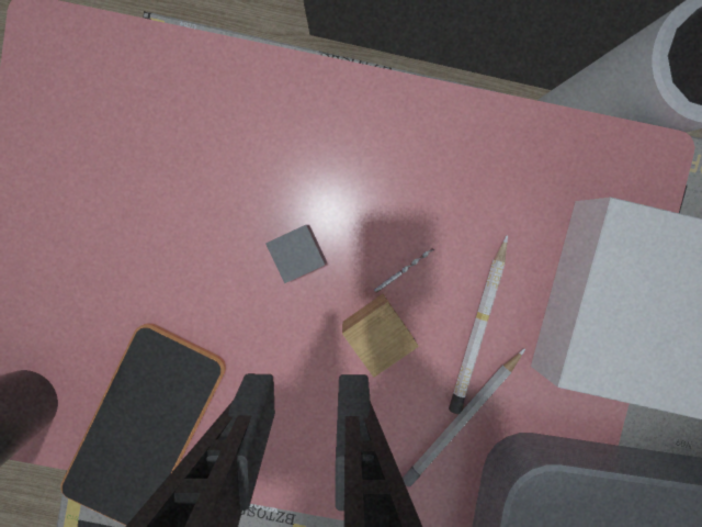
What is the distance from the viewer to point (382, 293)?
0.331 metres

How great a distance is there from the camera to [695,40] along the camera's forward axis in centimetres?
27.4

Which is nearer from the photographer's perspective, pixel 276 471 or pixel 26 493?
pixel 276 471

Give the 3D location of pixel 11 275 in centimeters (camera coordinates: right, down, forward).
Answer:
(-25.9, 0.9, 32.7)

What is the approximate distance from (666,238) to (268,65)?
301mm

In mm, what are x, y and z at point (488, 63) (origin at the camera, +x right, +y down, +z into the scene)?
(319, -464, 994)

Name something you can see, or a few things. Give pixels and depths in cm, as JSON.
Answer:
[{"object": "box", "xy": [627, 307], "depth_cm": 28.8}, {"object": "pencil", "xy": [478, 329], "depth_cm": 32.5}, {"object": "block", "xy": [296, 253], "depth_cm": 29.7}, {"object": "cube", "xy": [378, 335], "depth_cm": 29.5}, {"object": "phone", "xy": [143, 423], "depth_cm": 33.0}]

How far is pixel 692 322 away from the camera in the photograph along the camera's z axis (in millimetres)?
289

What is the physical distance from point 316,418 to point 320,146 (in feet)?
0.692

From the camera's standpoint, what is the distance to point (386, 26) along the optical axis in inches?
36.49

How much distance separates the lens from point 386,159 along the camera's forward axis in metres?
0.323

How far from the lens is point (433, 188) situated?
0.325 metres

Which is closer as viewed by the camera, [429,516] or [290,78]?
[290,78]

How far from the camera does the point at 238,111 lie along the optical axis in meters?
0.319

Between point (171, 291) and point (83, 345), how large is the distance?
0.081 metres

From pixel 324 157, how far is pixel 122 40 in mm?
169

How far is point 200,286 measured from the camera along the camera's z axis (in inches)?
12.97
